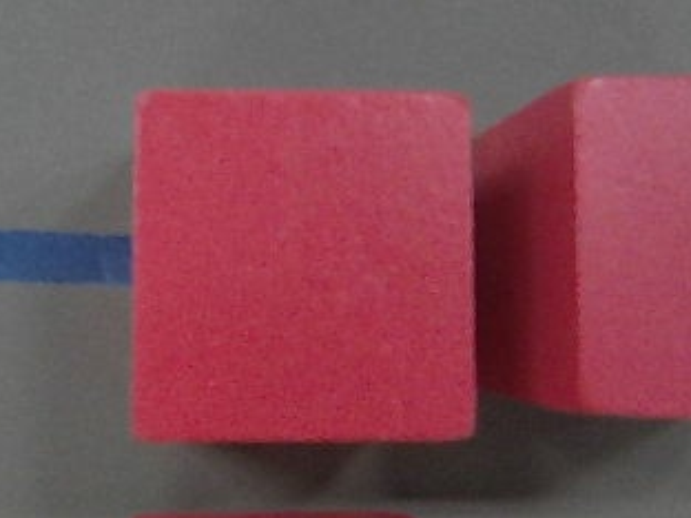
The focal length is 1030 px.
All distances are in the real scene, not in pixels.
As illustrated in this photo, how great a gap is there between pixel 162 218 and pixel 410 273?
0.037 meters

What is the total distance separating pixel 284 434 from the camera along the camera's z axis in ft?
0.479

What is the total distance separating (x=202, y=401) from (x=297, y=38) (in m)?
0.085

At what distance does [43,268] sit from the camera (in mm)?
189

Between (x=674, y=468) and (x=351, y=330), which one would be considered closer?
(x=351, y=330)

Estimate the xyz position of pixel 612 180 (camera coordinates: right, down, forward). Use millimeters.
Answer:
(38, -11, 153)

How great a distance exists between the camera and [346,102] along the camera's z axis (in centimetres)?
15.1

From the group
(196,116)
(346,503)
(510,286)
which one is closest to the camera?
(196,116)

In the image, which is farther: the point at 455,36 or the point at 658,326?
the point at 455,36

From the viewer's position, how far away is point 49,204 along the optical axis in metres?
0.190

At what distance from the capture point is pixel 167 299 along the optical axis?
145 millimetres

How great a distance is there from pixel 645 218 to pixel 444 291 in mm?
30

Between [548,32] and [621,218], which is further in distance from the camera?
[548,32]

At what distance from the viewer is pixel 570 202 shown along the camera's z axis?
15.4cm

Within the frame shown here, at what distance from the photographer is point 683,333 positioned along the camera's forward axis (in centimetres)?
15.2

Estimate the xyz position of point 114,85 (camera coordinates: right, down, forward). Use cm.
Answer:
(-4.4, -3.3, 19.3)

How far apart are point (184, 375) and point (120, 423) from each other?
51mm

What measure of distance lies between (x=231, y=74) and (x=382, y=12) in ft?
0.105

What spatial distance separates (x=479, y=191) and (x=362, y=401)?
0.056 meters

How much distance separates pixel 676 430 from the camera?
207 mm

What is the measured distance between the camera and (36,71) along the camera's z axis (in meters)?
0.191

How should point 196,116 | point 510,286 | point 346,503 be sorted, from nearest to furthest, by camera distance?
point 196,116, point 510,286, point 346,503

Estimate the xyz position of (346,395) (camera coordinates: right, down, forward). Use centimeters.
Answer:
(0.0, 1.9, 14.8)
